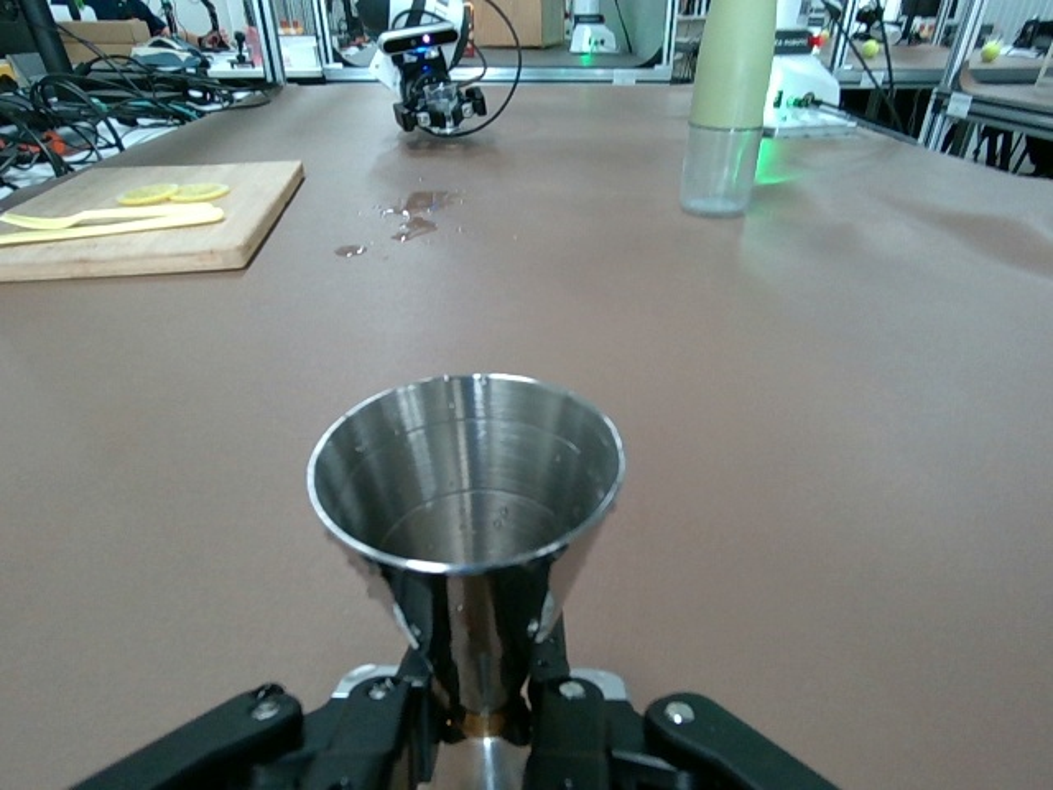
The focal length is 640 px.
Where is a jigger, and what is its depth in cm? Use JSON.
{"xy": [466, 489], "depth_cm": 12.3}
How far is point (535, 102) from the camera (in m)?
1.377
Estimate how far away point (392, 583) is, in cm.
8.6
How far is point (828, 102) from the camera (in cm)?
105.5
